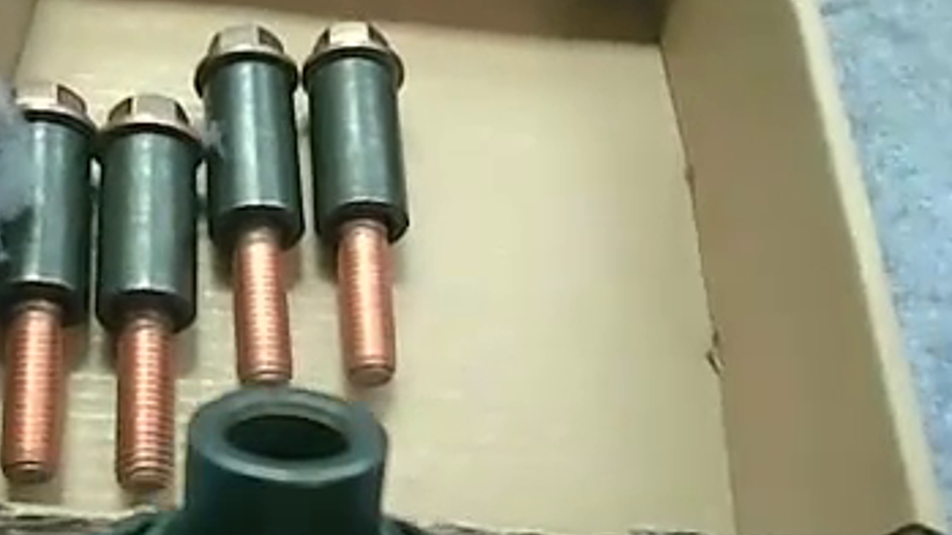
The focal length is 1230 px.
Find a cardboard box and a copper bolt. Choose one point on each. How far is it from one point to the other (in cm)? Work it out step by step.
Cardboard box: pixel (650, 410), depth ≈ 22.8 cm
Copper bolt: pixel (148, 339), depth ≈ 20.9 cm
Gap in the image plane ≈ 9.1 cm
Depth gap = 22.8 - 20.9 = 1.9 cm
Straight-line distance = √(gap in the image plane² + depth gap²) = √(9.1² + 1.9²) = 9.3 cm
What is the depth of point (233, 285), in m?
0.228
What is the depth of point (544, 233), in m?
0.245
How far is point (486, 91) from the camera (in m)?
0.262
